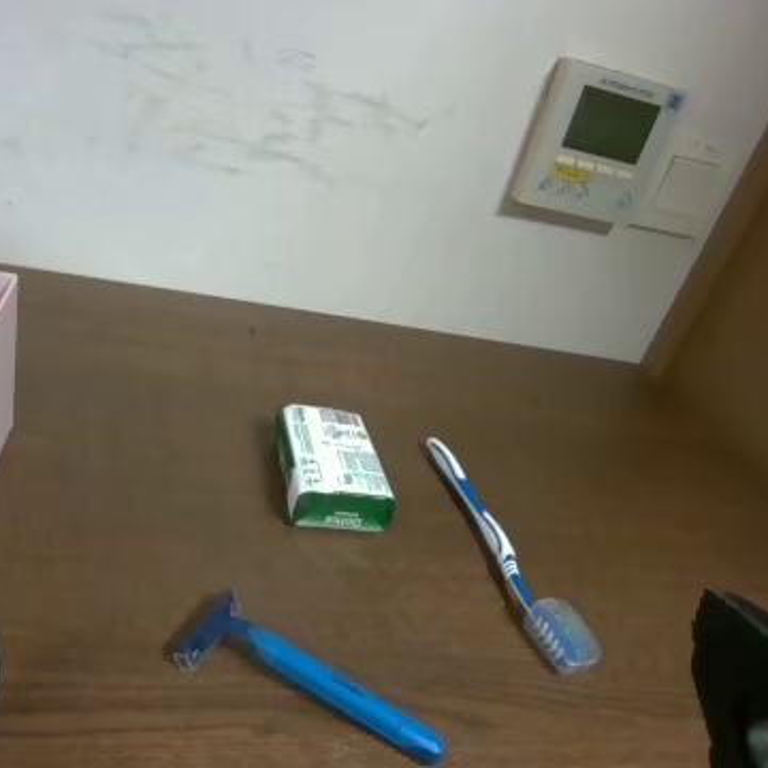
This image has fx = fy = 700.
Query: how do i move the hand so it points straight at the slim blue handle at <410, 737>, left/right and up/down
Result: The move is 3.3 cm right and 17.2 cm down.
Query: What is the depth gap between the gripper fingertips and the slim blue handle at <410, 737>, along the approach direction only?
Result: Roughly 12.0 cm.
